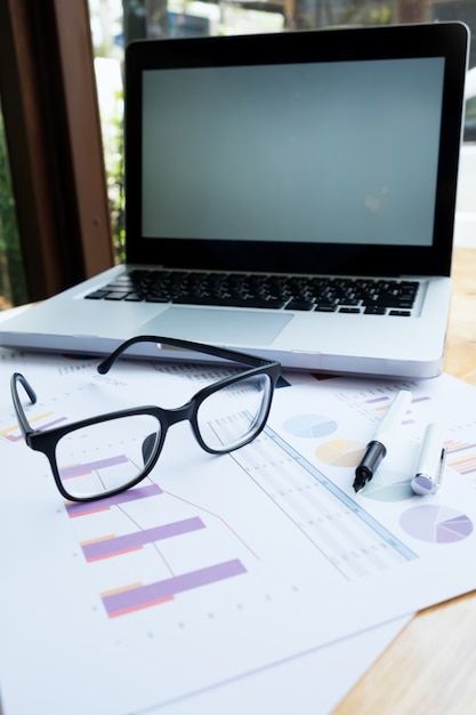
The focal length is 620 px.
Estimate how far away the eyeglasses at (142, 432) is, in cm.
43.4
